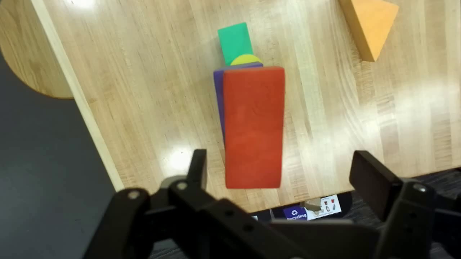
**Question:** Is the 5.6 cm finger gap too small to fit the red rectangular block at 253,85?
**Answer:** Nope

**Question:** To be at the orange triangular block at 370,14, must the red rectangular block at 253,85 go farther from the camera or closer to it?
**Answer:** Farther

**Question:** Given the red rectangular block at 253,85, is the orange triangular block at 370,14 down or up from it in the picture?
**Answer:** Up

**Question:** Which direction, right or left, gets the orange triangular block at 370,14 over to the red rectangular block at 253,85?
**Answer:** Left

